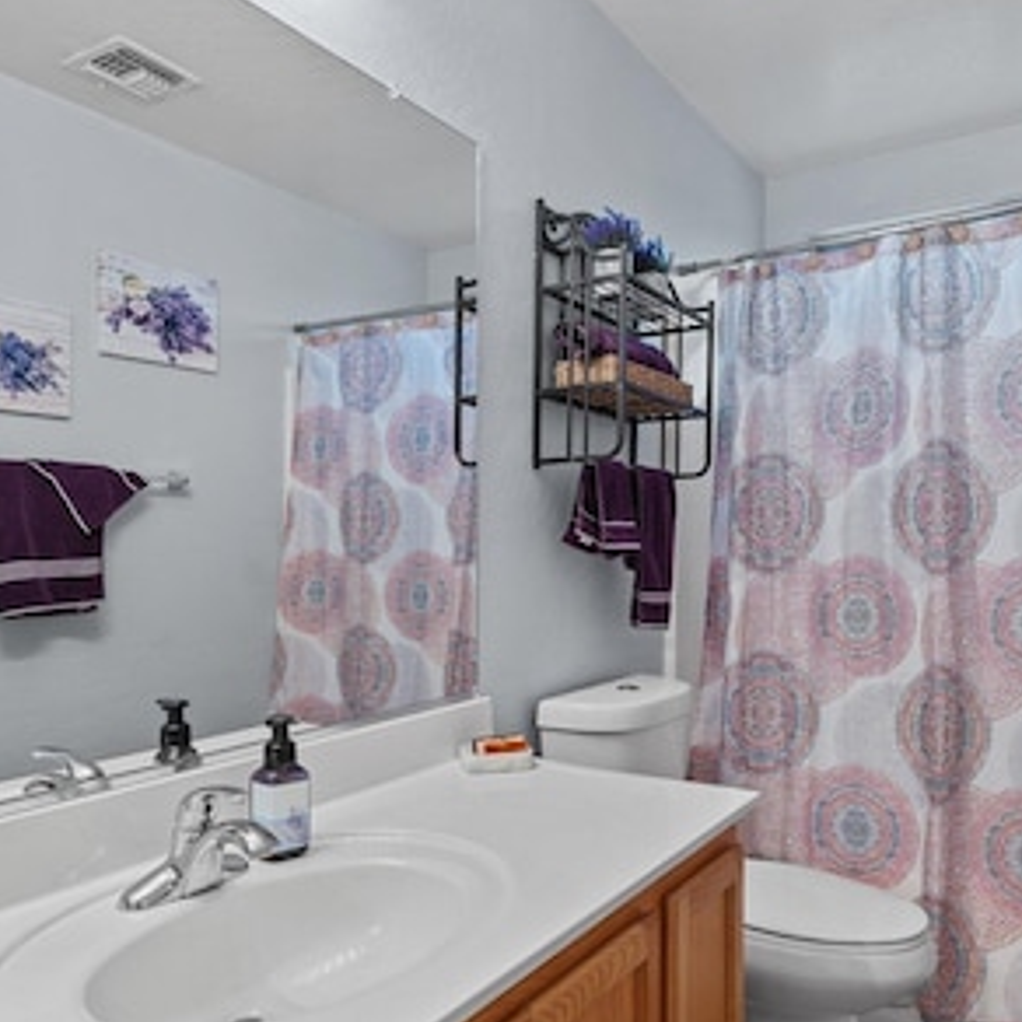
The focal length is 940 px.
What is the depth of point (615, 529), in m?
2.070
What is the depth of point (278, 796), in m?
1.118
